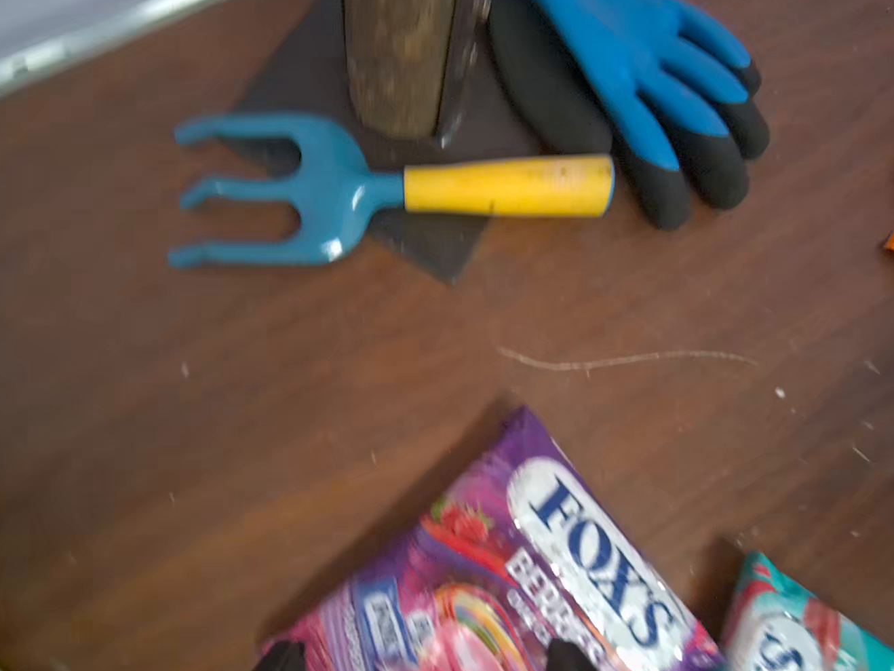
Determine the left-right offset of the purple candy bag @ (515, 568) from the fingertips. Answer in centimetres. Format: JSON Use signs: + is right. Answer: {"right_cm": 4.1}
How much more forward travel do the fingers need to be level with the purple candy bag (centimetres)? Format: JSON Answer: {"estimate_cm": 7.5}
